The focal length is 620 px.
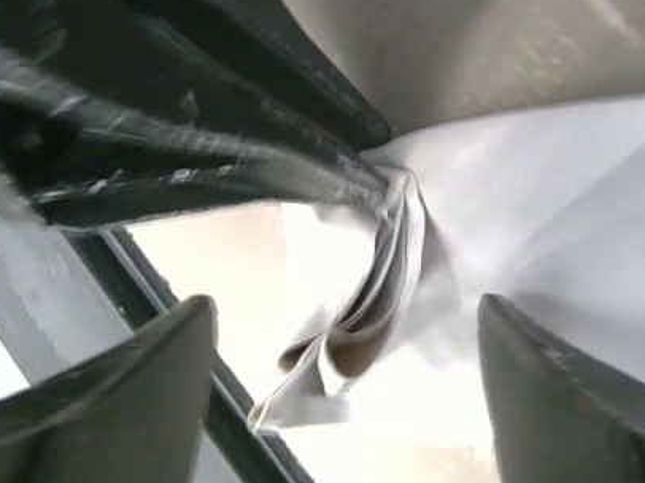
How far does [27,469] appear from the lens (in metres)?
0.065

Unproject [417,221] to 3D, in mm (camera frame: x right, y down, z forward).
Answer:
(25, -5, 162)

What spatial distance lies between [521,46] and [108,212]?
0.101m

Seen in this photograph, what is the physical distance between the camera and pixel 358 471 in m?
0.218

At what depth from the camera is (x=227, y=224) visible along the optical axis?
0.216 m

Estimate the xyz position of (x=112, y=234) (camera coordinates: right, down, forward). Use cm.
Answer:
(-9.3, -0.3, 28.2)

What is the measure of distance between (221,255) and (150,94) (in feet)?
0.430

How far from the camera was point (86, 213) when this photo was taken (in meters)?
0.145

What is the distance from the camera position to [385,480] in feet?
0.692

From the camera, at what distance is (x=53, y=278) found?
0.305 metres

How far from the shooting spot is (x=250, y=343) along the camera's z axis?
231 mm

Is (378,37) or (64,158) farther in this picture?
(378,37)

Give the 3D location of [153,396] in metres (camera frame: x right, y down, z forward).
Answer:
(-0.027, 0.025, 0.103)

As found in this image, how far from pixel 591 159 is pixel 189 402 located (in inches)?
3.88

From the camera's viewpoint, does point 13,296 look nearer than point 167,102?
No

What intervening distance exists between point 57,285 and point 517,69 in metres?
0.246

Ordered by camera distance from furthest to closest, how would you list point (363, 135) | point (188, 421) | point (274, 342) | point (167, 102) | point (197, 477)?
1. point (197, 477)
2. point (274, 342)
3. point (363, 135)
4. point (188, 421)
5. point (167, 102)

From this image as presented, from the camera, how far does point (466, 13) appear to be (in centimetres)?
13.9

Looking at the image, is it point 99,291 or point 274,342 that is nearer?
point 274,342

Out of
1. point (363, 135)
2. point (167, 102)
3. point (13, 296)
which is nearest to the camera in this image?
point (167, 102)

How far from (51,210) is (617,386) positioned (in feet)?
0.389

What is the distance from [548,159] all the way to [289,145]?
0.195 feet

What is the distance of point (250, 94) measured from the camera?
117mm
